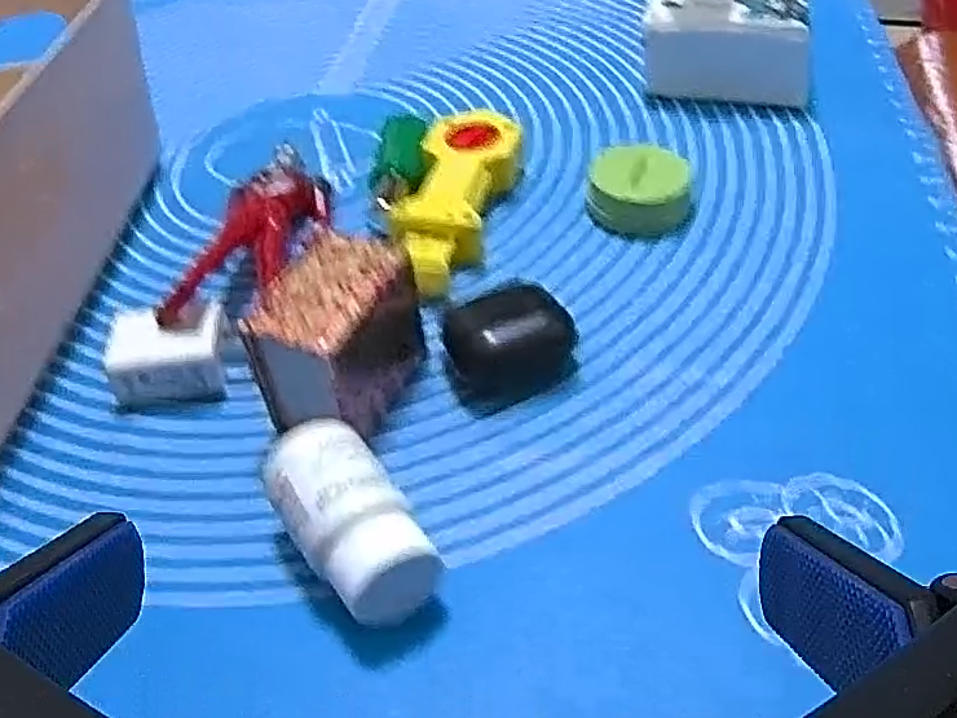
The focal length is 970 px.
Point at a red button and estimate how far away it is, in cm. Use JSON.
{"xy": [472, 136], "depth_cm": 45.8}
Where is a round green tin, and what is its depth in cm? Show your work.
Location: (640, 188)
Edge pixels: (585, 191), (693, 191)
Size in pixels = 693 - 585 = 108 px
True size ~ 4.9 cm
Depth = focal length * true size / size in pixels = 970 * 4.9 / 108 = 44.0 cm
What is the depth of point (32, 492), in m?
0.344
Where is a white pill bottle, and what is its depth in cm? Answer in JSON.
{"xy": [348, 514], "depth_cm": 28.3}
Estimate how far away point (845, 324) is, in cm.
37.2
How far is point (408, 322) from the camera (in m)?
0.358
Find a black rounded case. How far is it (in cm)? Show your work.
Location: (511, 339)
Edge pixels: (447, 368), (572, 319)
Size in pixels = sqrt((572 - 447)**2 + (368 - 319)**2) = 134 px
True size ~ 5.0 cm
Depth = focal length * true size / size in pixels = 970 * 5.0 / 134 = 36.2 cm
